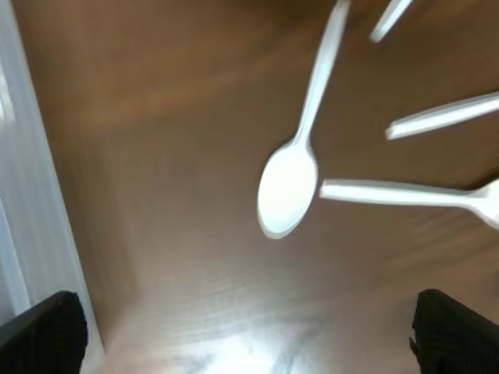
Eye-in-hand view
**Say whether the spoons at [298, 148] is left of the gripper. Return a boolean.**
False

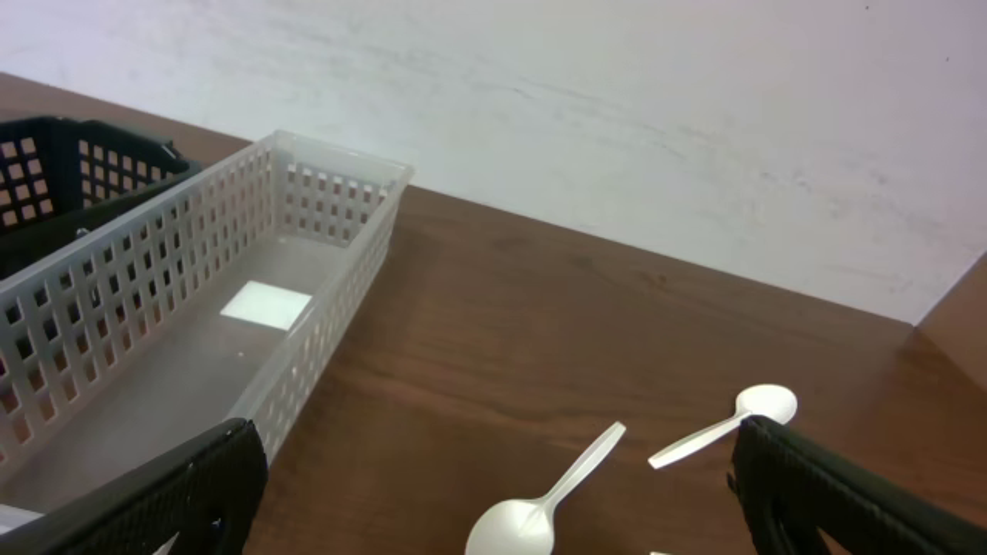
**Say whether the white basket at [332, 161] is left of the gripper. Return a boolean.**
True

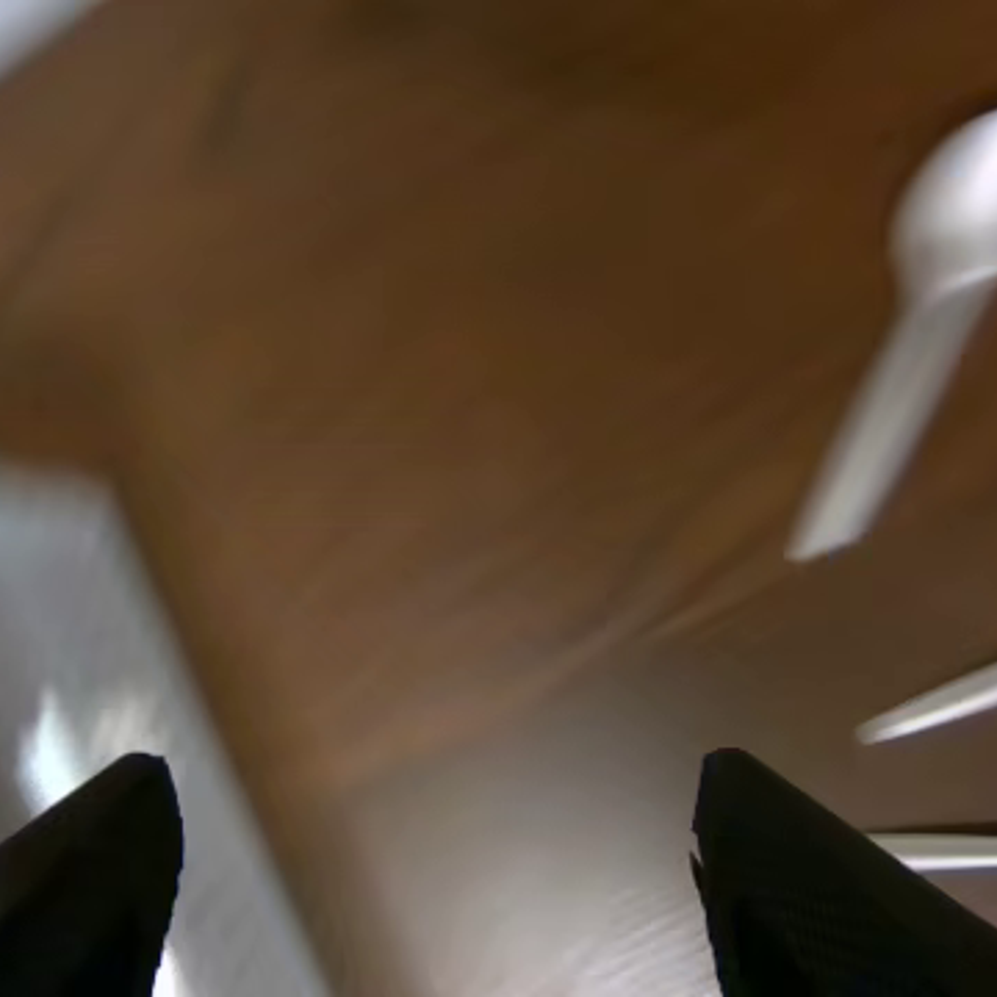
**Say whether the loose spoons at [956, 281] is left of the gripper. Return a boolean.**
False

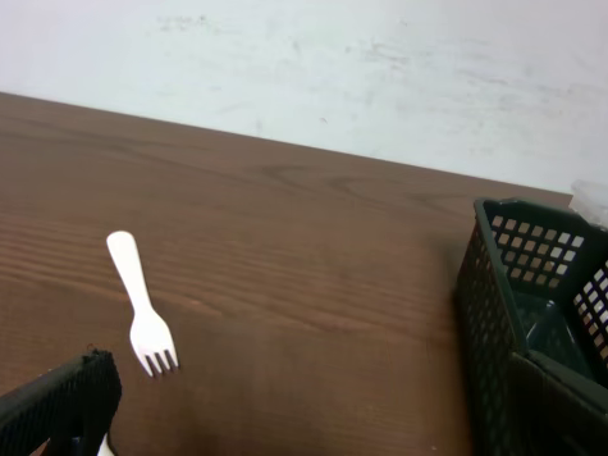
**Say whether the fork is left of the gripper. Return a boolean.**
True

